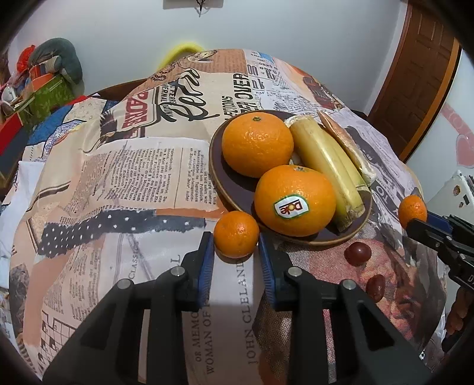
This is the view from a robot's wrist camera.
Q1. how far away is the cloth at (x=118, y=178) from the camera in this shot
Give it in inches.
A1. 5.8

Q2. From the image, estimate how long the Dole sticker at (x=295, y=200) really is. Give it in inches.
A2. 0.8

Q3. Tell me which of the Dole sticker at (x=295, y=200) and the plate at (x=225, y=189) is more distant from the lens.
A3. plate

